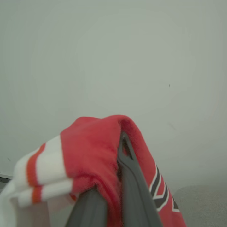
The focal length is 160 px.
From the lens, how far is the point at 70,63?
2.187 ft

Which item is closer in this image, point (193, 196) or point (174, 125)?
point (193, 196)

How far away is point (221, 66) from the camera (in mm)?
529

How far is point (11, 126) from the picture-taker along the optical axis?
83.5 centimetres

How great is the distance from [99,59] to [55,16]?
242mm

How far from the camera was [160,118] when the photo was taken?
2.061 ft

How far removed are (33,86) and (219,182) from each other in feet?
3.109

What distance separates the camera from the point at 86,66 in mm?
653

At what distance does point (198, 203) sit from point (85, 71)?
0.599m

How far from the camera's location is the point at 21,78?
742 millimetres

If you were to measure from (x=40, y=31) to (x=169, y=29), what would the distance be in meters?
0.513

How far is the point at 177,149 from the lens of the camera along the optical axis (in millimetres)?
642

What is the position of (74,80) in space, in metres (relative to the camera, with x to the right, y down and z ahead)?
(-0.172, -0.143, 0.680)

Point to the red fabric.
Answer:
(86, 148)

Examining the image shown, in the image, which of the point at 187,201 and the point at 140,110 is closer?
the point at 187,201

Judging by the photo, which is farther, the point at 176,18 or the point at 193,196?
the point at 176,18

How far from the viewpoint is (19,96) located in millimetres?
772

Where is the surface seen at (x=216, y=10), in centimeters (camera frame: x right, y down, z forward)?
(33.2, -33.3, 49.5)
